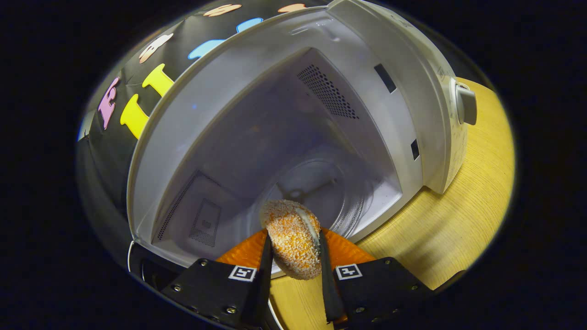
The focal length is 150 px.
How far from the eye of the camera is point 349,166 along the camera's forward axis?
21.2 centimetres

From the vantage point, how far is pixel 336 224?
0.156 m

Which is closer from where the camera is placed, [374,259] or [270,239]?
[374,259]

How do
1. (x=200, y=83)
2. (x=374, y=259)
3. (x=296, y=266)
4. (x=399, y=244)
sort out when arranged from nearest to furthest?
(x=200, y=83) → (x=374, y=259) → (x=296, y=266) → (x=399, y=244)

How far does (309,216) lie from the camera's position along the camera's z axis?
0.421 ft

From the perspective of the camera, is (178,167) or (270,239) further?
(270,239)

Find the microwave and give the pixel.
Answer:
(412, 91)

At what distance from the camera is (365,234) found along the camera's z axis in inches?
5.64

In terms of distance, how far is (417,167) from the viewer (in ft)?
0.361

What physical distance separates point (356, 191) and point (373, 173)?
0.034 meters

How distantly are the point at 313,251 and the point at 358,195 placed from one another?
9.6 cm

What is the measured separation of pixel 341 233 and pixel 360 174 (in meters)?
0.091

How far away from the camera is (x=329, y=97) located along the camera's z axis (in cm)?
9.8

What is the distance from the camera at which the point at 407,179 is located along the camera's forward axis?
116 mm

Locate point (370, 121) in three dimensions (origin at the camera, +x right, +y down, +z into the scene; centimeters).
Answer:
(4.9, -3.4, 8.1)

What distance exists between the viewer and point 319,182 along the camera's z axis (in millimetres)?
232

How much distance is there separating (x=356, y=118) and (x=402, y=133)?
0.129 ft

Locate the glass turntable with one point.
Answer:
(316, 183)

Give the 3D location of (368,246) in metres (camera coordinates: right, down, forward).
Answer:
(0.095, 0.114, 0.147)
